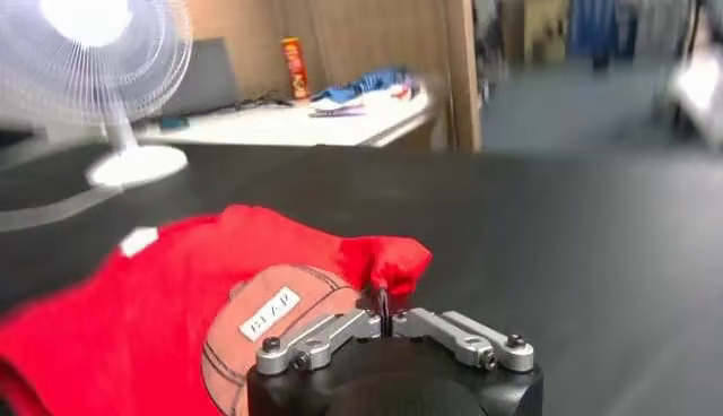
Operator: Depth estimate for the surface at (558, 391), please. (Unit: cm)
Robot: Approximately 17.4 centimetres.
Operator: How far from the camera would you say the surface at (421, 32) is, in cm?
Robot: I'd estimate 128.8 centimetres.
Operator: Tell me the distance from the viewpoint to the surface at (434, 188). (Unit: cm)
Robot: I'd estimate 37.9 centimetres.
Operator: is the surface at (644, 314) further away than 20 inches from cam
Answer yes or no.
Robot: no
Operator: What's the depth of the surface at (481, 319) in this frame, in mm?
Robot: Depth: 226 millimetres.
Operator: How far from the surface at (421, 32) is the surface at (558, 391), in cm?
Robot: Somewhere around 132.8 centimetres.
